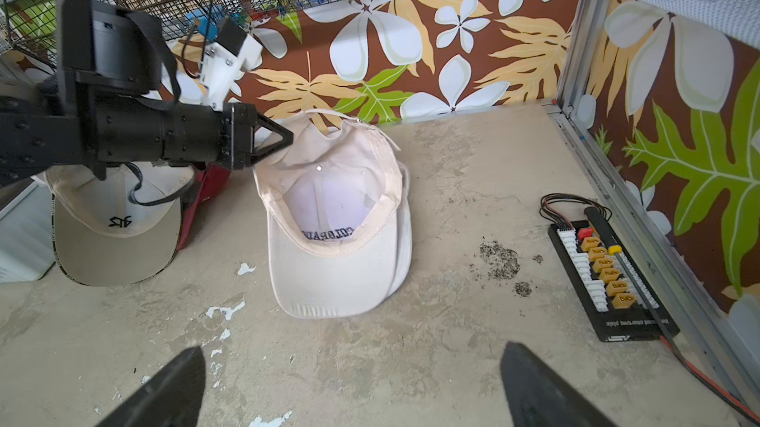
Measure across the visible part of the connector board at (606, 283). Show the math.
Physical span ~ 7.5 cm
Edge pixels: (580, 301), (635, 264)
Span in the image = sqrt((635 - 580)**2 + (301 - 264)**2) = 66 px
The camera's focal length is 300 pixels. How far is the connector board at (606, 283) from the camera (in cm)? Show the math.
Distance from the camera = focal length * physical span / span in the image = 300 * 7.5 / 66 = 34.1 cm
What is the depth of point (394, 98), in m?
0.681
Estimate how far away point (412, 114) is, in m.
0.702
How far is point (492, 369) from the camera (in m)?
0.331
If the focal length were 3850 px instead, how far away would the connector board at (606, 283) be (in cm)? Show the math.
Distance from the camera = focal length * physical span / span in the image = 3850 * 7.5 / 66 = 437.5 cm
